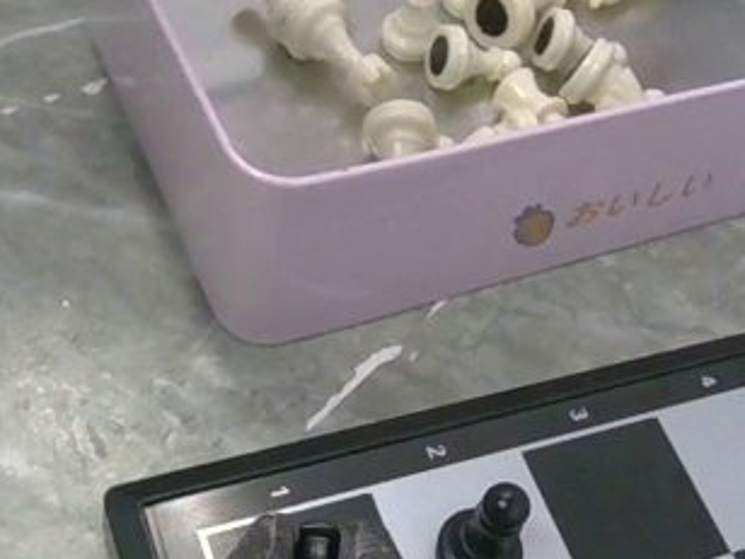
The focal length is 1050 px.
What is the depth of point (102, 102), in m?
0.255
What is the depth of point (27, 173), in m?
0.240
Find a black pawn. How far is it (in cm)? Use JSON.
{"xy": [484, 536], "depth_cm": 18.0}
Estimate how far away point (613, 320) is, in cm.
24.6
